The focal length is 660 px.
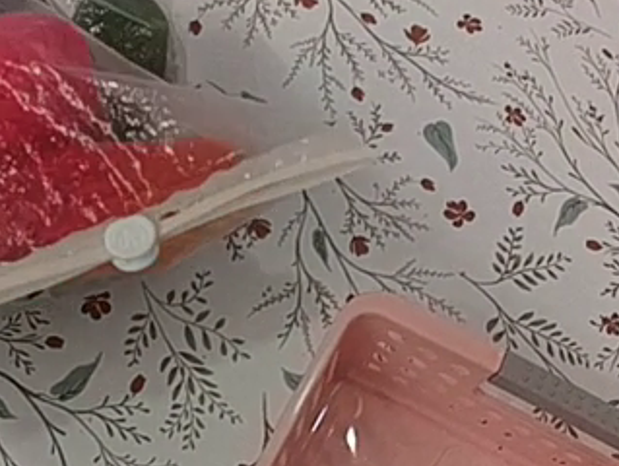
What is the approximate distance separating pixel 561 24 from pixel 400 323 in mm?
293

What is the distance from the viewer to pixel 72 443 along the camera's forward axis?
0.296m

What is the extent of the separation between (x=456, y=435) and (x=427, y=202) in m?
0.127

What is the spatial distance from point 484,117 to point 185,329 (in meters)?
0.215

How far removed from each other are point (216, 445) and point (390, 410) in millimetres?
86

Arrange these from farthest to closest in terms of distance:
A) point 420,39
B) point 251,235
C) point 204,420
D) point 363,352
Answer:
point 420,39 → point 251,235 → point 204,420 → point 363,352

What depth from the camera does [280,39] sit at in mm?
399

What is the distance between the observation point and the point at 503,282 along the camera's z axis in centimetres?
34.7

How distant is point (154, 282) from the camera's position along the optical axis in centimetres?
33.2

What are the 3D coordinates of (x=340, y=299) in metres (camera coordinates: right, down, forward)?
(0.016, 0.034, 0.335)

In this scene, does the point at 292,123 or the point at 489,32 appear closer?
the point at 292,123

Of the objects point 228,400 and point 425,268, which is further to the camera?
point 425,268

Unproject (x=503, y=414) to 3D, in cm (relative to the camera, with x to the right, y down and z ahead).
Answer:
(8.5, 7.8, 27.1)

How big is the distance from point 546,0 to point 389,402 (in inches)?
12.08

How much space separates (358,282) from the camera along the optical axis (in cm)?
34.0

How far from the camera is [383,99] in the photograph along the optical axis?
1.267 ft

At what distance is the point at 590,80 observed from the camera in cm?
41.0

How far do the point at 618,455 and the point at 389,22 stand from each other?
0.290 metres

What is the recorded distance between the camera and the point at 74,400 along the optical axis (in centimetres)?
30.4

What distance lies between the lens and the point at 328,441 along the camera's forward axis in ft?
0.999

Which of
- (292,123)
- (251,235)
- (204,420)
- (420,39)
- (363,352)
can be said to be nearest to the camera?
(363,352)

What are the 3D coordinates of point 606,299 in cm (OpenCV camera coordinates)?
(16.8, 3.5, 34.8)

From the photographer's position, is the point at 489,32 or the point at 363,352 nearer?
the point at 363,352
